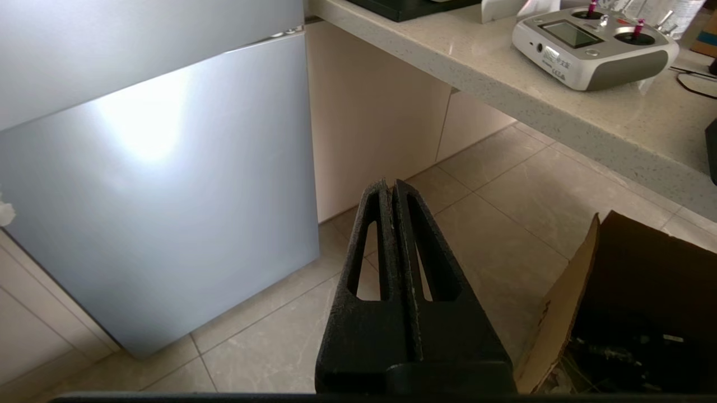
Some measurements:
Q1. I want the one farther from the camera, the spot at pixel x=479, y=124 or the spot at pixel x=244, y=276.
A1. the spot at pixel x=479, y=124

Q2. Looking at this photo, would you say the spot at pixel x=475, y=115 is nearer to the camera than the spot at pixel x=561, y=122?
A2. nope

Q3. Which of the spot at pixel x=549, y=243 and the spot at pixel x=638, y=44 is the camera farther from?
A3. the spot at pixel x=549, y=243

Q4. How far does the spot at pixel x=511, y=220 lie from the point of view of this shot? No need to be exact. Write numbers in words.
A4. one hundred fifty centimetres

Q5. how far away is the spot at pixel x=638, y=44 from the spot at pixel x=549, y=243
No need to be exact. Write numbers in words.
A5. one hundred seven centimetres

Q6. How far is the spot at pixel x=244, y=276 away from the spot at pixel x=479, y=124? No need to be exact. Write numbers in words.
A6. one hundred twenty-three centimetres

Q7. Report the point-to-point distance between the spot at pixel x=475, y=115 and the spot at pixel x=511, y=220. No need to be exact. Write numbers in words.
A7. forty-nine centimetres

